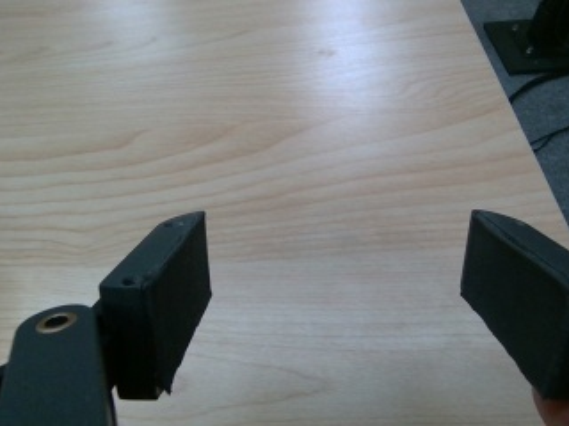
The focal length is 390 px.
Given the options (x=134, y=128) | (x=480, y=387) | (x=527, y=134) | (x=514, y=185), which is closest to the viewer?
(x=480, y=387)

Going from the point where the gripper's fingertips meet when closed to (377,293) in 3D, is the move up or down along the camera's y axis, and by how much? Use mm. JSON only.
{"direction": "down", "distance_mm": 25}

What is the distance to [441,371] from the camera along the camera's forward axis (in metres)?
0.128

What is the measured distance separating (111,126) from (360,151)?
14.1 centimetres

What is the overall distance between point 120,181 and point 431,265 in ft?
0.502

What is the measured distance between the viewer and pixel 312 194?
0.586 ft

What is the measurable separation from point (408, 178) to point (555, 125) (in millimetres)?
1160

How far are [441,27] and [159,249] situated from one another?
244 mm

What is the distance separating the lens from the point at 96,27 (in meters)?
0.297

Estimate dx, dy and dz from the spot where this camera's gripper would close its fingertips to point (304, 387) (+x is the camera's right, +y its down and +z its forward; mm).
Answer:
(-8, 53, 19)

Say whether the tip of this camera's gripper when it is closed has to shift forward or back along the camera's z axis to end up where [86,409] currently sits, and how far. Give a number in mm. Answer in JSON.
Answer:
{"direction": "back", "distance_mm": 63}

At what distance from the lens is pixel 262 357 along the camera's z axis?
0.456ft

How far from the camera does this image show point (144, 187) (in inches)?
7.64

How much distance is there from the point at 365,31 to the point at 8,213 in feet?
0.757

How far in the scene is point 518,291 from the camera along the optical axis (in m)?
0.075

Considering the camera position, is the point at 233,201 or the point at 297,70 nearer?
the point at 233,201

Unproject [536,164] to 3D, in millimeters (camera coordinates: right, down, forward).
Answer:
(117, -23, 173)

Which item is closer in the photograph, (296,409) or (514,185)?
(296,409)

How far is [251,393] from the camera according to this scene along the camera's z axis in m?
0.132

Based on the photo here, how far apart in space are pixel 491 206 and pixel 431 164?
0.110ft

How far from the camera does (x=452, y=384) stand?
0.412ft

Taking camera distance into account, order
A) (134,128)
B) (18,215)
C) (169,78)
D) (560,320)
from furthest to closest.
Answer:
1. (169,78)
2. (134,128)
3. (18,215)
4. (560,320)

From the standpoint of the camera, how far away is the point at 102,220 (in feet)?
0.607

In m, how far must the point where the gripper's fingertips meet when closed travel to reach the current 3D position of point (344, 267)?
0.047

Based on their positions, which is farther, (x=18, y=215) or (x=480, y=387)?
(x=18, y=215)

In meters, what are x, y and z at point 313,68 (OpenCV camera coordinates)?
(0.018, -0.088, 0.234)

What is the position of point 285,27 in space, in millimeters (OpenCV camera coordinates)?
(1, -128, 265)
